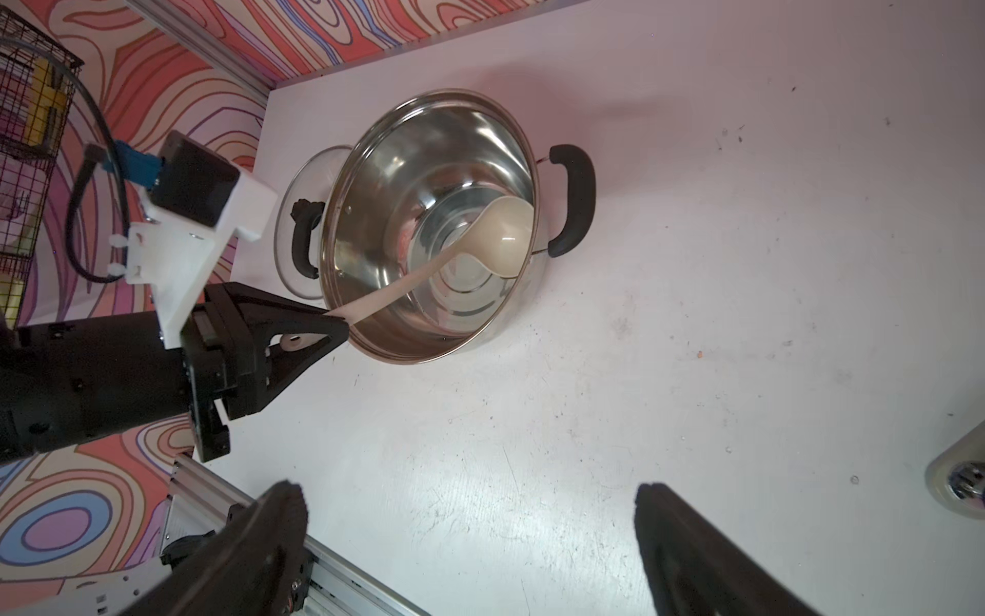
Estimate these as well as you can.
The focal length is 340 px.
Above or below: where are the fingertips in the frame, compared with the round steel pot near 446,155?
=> In the frame, the fingertips are below the round steel pot near 446,155.
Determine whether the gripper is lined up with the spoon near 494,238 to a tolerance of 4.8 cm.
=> Yes.
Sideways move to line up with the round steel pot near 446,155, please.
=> Approximately 3.8 cm to the left.
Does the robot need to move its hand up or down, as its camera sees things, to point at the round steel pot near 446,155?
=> The answer is up.
